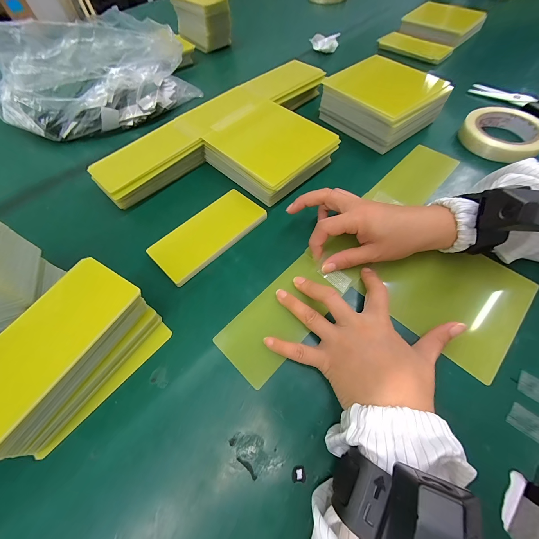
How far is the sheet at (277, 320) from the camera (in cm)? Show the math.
Endpoints: (234, 366), (326, 278)
Actual size ≈ 13.5 cm
Size in pixels = √((326 − 234)² + (366 − 278)²) = 127 px
Focal length ≈ 240 px
Distance = focal length × actual size ÷ size in pixels = 240 × 13.5 ÷ 127 = 25.5 cm
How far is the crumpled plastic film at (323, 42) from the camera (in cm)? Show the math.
Endpoints: (310, 42), (338, 42)
Actual size ≈ 6.4 cm
Size in pixels = 338 − 310 = 28 px
Distance = focal length × actual size ÷ size in pixels = 240 × 6.4 ÷ 28 = 54.9 cm
